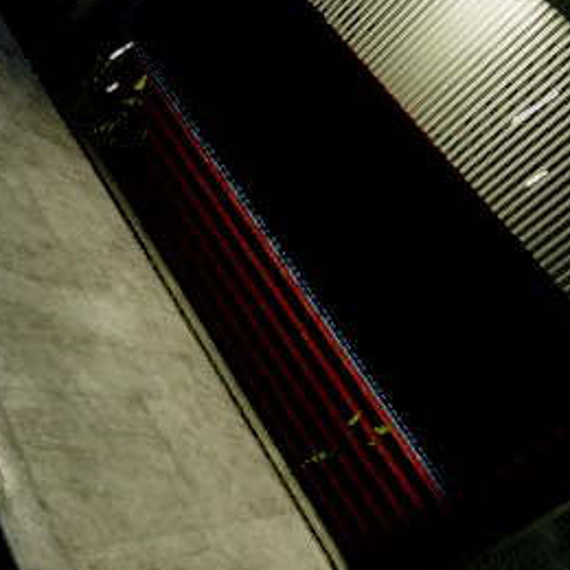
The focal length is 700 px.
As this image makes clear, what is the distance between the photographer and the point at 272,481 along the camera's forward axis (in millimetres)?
5381

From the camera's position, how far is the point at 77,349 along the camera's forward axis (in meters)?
4.51

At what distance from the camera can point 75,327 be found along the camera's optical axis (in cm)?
469

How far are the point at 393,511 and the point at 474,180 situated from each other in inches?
106

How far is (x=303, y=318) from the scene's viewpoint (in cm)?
630

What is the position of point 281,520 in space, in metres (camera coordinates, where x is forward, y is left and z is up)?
(5.04, 0.03, -1.77)

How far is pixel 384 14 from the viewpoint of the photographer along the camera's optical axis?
6.55m

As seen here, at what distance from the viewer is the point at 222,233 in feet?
22.6

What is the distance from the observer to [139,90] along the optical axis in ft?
25.4

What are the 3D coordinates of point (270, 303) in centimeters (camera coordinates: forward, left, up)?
(648, 16, -21)

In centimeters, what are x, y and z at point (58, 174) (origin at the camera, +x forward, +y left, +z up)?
(629, 204, 95)

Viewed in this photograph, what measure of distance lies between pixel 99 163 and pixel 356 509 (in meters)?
4.54

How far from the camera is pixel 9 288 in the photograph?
4397 millimetres

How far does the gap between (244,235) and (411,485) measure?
2.76 meters

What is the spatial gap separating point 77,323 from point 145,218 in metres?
2.78

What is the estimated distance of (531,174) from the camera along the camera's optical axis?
568cm

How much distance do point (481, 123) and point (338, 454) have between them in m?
2.87

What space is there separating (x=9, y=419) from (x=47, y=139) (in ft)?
12.6
